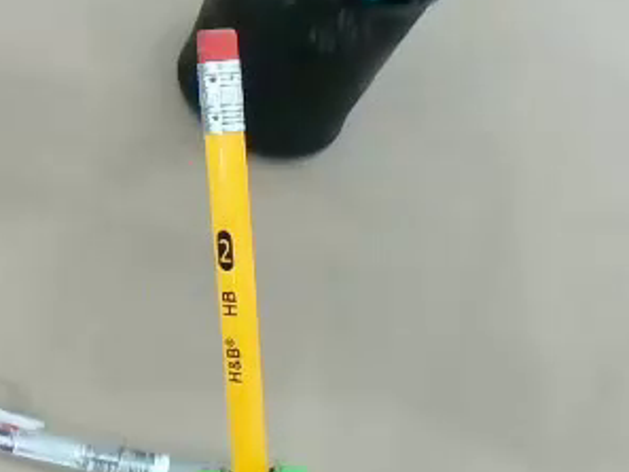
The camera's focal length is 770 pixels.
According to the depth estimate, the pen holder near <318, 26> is 26.3 cm from the camera.
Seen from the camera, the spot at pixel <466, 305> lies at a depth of 33.8 cm.
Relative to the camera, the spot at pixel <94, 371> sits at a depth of 25.9 cm.
